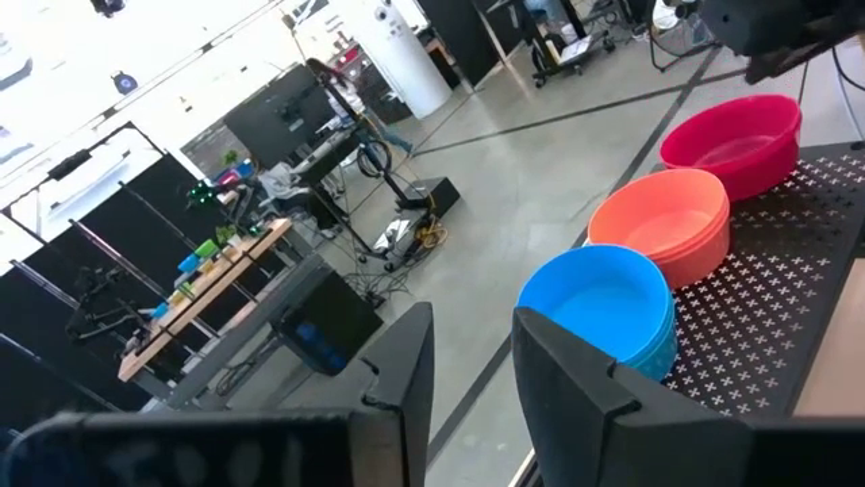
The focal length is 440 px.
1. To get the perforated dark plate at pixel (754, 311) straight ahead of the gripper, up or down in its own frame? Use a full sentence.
For pointing at the perforated dark plate at pixel (754, 311), the required vertical shift in the gripper frame is down.
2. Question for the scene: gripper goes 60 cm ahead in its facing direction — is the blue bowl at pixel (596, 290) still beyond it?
no
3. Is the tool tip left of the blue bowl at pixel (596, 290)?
yes
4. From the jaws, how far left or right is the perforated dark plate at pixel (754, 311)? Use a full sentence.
The off-center distance of the perforated dark plate from the gripper centerline is 23.1 cm to the right.
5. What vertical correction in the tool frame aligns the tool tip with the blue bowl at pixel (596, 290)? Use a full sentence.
For the arm to point straight at the blue bowl at pixel (596, 290), its up/down shift in the tool frame is 11.7 cm down.
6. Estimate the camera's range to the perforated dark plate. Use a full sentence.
In this image, the depth of the perforated dark plate is roughly 32.8 cm.
